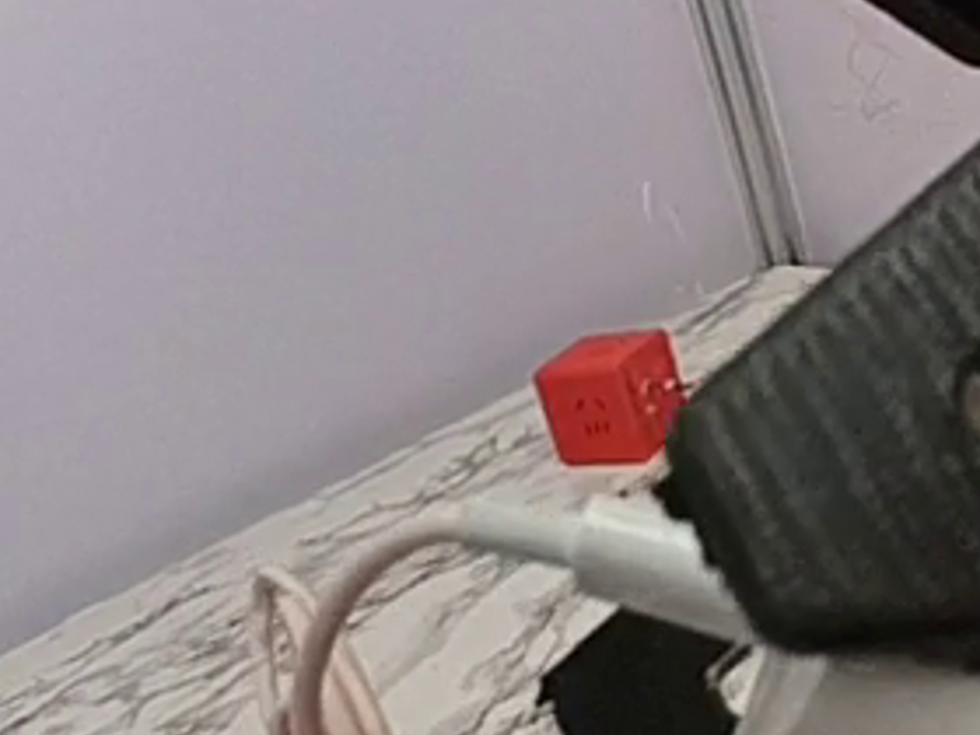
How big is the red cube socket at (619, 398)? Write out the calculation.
Real span ≈ 7.7 cm
Endpoints: (548, 418), (680, 382)
Span in pixels = √((680 - 548)² + (418 - 382)²) = 137 px
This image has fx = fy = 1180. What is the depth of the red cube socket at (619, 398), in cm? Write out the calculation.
Depth = focal length × real span / span in pixels = 1180 × 7.7 / 137 = 66.3 cm
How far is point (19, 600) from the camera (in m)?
0.67
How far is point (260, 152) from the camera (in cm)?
74.1
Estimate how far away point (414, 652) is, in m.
0.52
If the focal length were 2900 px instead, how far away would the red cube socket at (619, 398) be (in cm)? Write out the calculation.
Depth = focal length × real span / span in pixels = 2900 × 7.7 / 137 = 163.0 cm
